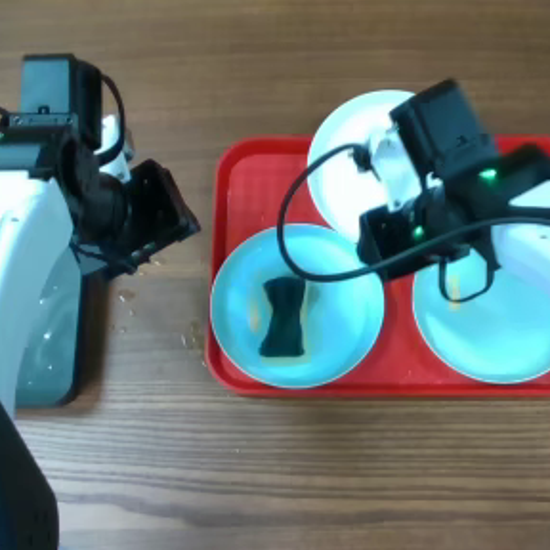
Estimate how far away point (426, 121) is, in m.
0.660
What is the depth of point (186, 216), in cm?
75.4
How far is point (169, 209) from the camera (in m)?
0.736
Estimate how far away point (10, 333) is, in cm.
49.5
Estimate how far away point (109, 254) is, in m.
0.747
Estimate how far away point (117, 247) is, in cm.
73.3
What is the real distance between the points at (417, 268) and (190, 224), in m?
0.202
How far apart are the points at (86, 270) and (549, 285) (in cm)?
40.0
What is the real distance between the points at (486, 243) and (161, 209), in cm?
28.5
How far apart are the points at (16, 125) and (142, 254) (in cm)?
16.2
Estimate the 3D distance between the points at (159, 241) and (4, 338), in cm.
27.1
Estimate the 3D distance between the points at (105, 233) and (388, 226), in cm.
23.9
